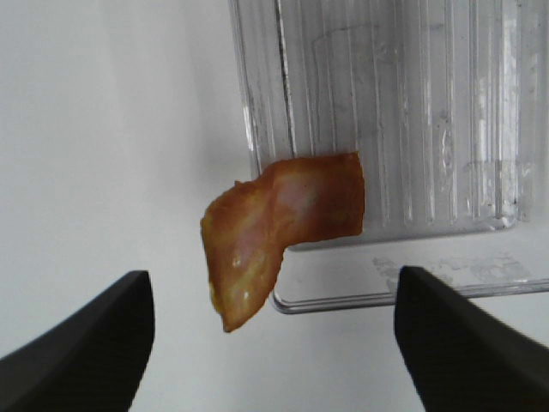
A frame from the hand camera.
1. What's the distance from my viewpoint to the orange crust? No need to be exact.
209 mm
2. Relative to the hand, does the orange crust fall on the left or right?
right
